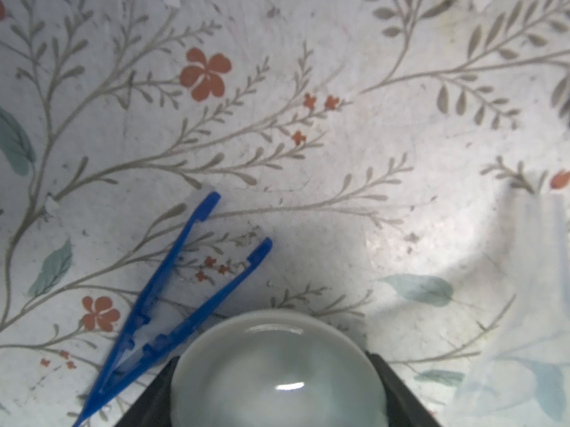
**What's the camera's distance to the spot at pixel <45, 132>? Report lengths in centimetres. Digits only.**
8.0

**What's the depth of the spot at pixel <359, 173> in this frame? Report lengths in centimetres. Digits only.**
8.4

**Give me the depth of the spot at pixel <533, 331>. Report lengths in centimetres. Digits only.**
9.6

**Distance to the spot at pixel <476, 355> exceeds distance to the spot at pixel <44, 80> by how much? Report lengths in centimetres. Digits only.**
2.2

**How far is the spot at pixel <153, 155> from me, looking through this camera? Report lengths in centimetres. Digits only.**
8.2

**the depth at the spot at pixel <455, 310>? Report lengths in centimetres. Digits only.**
9.4

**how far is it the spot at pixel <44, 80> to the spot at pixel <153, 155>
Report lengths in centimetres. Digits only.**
3.7

